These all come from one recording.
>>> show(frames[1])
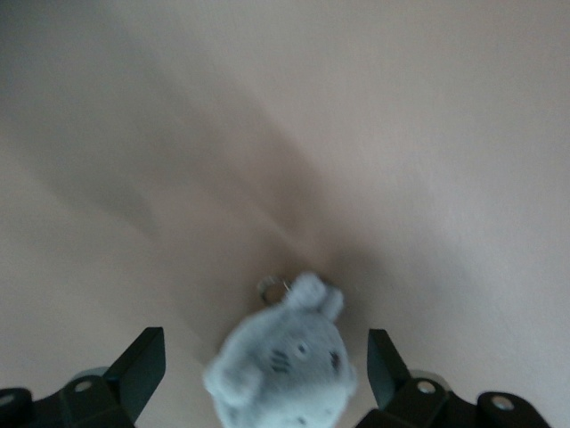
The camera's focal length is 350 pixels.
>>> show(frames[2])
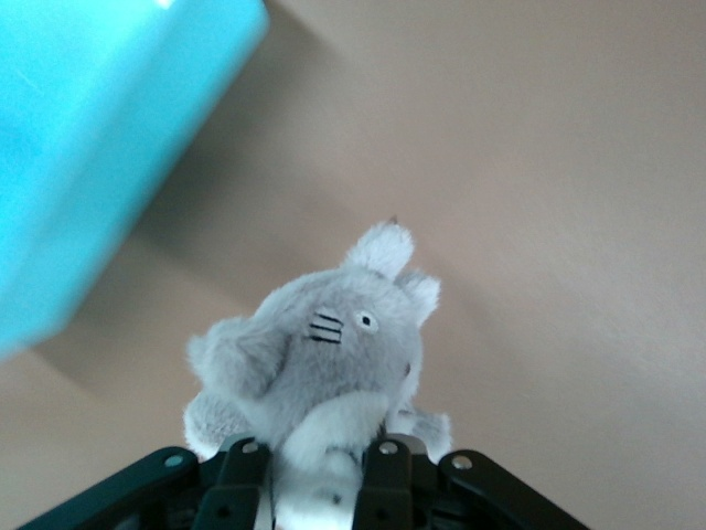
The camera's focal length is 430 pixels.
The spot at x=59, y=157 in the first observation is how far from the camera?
209 millimeters
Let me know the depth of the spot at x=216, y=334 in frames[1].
253 millimeters
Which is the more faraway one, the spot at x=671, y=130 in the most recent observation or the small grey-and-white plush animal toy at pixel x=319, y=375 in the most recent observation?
The spot at x=671, y=130 in the most recent observation
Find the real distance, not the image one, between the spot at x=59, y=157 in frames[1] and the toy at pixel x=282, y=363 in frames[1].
181 millimeters
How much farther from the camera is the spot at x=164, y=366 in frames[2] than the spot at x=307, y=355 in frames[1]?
143 millimeters
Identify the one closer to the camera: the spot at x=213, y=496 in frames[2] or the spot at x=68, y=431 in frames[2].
The spot at x=213, y=496 in frames[2]
